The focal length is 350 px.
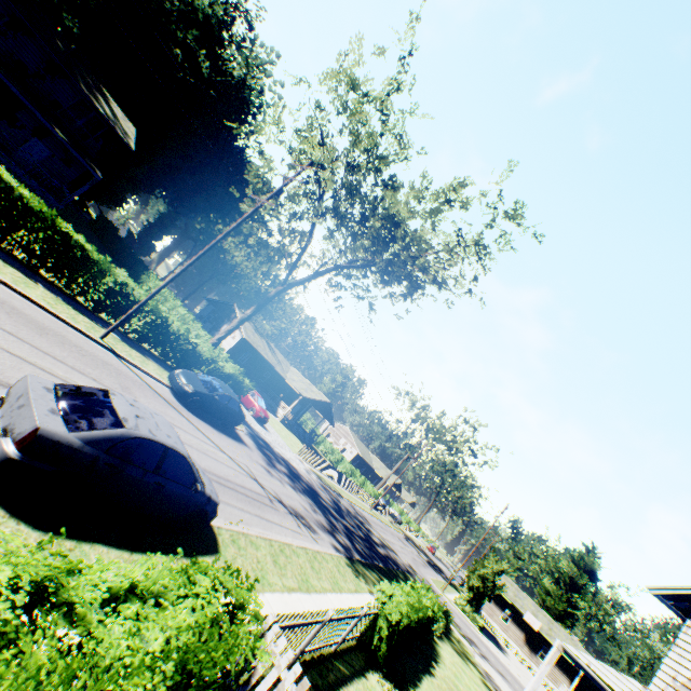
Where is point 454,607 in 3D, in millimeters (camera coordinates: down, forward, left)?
(25884, 34156, -10727)

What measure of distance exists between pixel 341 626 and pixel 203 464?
6596mm

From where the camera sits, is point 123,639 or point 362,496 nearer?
point 123,639

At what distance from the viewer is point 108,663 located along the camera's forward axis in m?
2.39

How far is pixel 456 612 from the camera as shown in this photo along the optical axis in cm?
3303

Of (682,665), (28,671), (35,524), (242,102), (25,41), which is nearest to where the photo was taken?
(28,671)

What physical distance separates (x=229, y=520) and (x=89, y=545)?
5.31 m

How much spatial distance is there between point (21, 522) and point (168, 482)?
7.26 feet

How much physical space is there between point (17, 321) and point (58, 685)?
10960 mm

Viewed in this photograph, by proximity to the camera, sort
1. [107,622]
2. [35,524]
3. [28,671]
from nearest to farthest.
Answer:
[28,671], [107,622], [35,524]

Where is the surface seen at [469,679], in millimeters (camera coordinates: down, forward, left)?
(16684, 17250, -6172)

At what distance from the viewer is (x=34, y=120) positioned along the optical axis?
24969mm

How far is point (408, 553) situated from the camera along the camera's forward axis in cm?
4153

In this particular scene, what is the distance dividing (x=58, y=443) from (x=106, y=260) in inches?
527

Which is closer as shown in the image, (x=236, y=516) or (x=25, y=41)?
(x=236, y=516)

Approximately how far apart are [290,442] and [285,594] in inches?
1129

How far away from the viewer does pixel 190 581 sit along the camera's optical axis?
149 inches

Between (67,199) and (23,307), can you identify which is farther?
(67,199)

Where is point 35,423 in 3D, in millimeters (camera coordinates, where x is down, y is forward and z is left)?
(1111, 4902, 4404)

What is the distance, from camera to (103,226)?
50438 mm

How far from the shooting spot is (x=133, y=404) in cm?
672

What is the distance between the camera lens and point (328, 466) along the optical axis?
1474 inches

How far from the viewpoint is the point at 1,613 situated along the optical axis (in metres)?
2.10
